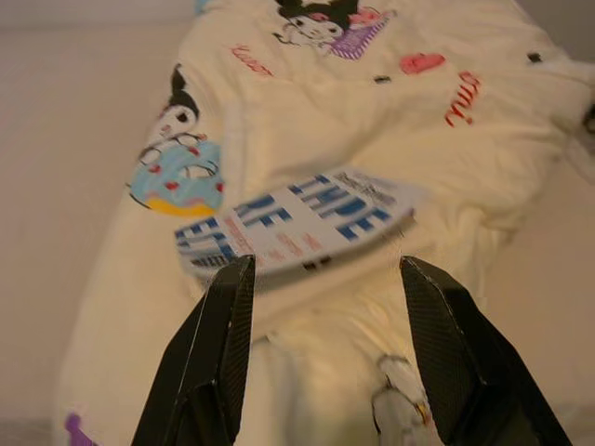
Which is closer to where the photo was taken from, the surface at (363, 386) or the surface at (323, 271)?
The surface at (363, 386)
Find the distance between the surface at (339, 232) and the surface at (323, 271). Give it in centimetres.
Roughly 3.5 centimetres
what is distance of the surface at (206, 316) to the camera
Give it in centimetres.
Roughly 8.0 centimetres
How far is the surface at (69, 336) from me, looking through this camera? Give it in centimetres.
Roughly 35.8 centimetres
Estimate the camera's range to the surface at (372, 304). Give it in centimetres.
Roughly 30.0 centimetres
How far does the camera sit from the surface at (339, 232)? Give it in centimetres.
Roughly 31.1 centimetres
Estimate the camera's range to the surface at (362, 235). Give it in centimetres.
Roughly 30.1 centimetres
